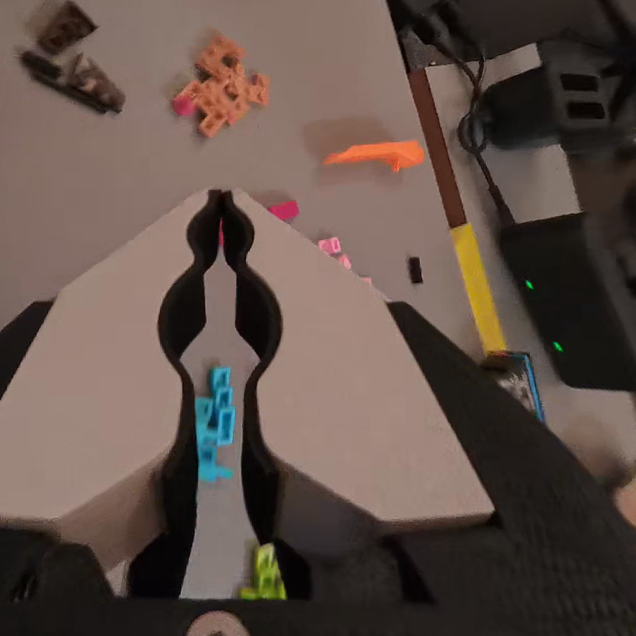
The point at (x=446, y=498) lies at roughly 7.3cm from the camera.
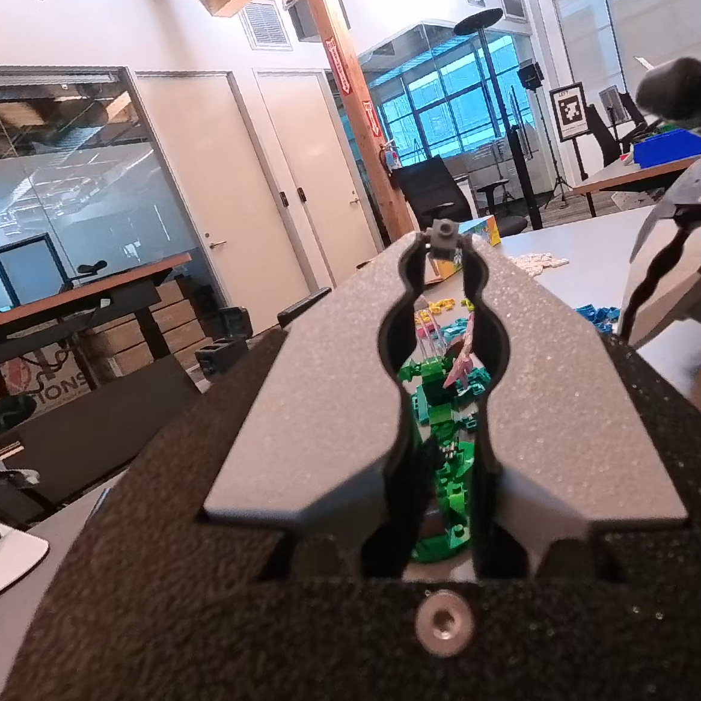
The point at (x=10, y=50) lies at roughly 350.8cm from the camera.
